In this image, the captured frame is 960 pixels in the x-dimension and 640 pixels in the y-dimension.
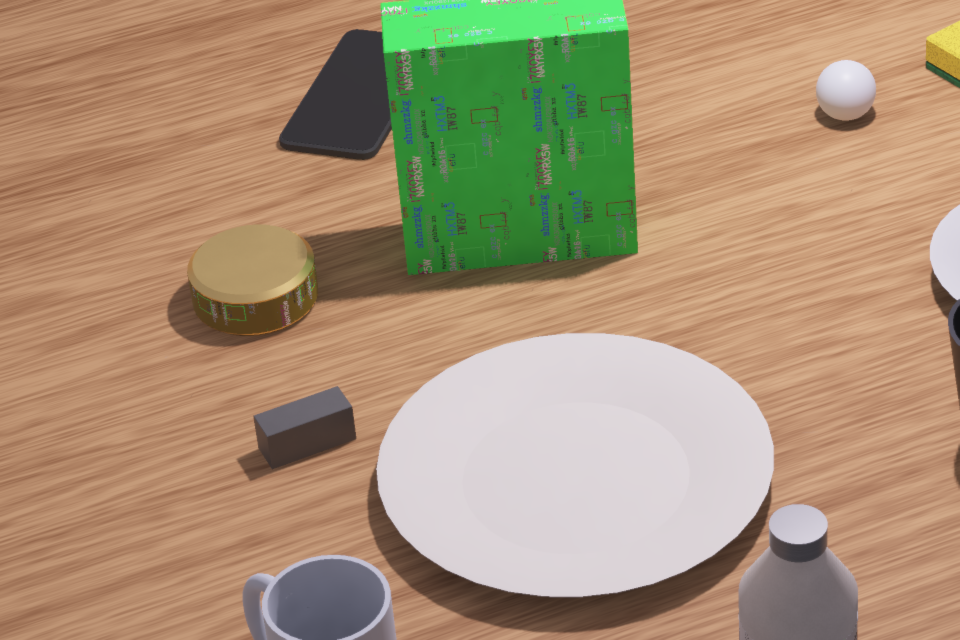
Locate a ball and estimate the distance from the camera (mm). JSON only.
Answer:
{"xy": [846, 90], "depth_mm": 1945}

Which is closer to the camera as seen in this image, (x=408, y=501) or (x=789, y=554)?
(x=789, y=554)

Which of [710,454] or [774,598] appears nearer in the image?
[774,598]

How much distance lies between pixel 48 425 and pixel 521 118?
36.4 centimetres

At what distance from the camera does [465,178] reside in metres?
1.821

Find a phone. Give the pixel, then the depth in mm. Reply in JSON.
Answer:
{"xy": [344, 102], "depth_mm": 2024}

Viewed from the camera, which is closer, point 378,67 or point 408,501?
point 408,501

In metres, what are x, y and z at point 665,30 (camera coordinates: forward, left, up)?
(2.085, -0.140, 0.219)

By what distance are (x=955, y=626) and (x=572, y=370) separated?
0.316 m

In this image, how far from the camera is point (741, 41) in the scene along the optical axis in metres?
2.065

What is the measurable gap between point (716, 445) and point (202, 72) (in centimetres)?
59.0

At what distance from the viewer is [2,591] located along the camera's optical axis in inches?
65.04

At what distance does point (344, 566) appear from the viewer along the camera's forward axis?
1506 mm

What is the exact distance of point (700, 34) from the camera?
81.77 inches

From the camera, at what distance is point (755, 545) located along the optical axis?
163.7 cm

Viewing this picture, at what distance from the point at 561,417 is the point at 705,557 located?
0.171 m

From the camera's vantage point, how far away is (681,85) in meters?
2.025

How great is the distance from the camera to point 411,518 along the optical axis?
1.653 metres

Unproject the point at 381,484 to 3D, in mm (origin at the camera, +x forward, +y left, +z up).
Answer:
(1675, 60, -100)
